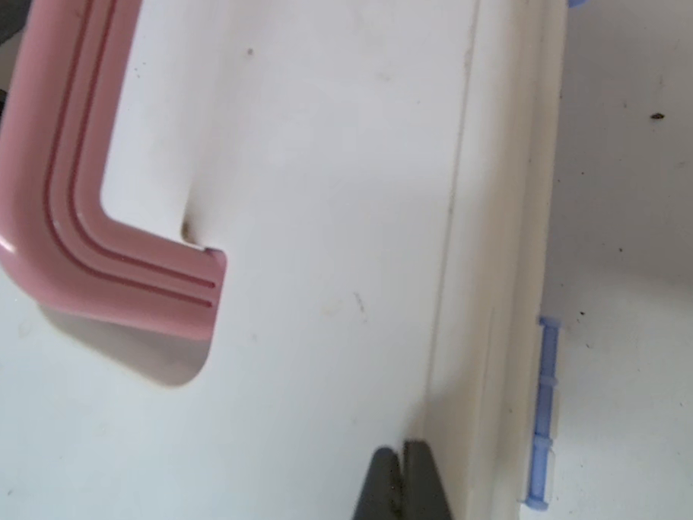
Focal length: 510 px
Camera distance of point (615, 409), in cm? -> 20.4 centimeters.
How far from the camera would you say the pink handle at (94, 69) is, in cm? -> 10.9 centimeters.
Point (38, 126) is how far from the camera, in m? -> 0.104 meters.
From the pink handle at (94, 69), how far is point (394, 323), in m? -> 0.080 meters.
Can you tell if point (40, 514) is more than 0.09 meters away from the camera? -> Yes.
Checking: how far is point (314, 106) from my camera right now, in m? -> 0.116 meters.
